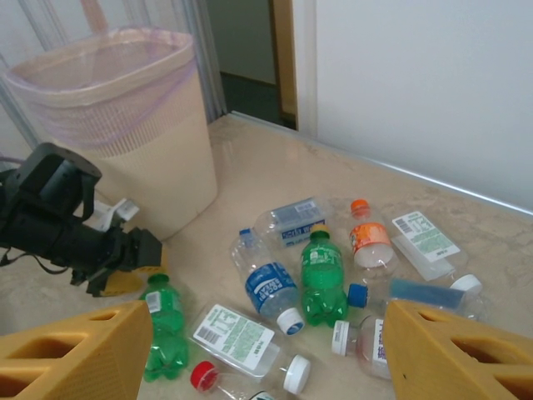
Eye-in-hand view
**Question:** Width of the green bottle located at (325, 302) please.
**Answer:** Best guess: 56 millimeters.

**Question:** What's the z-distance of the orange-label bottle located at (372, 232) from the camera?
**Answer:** About 486 millimeters.

